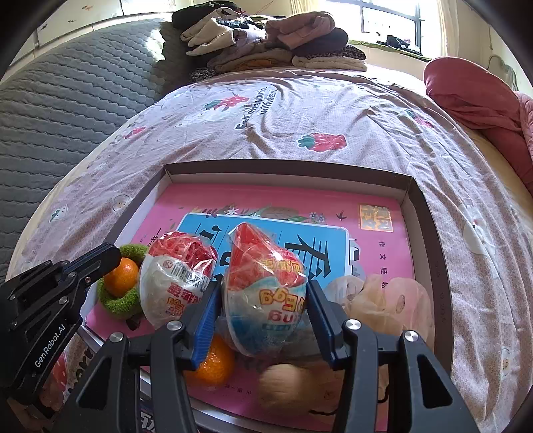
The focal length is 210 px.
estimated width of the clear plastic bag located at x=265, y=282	43 mm
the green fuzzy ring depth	129 mm
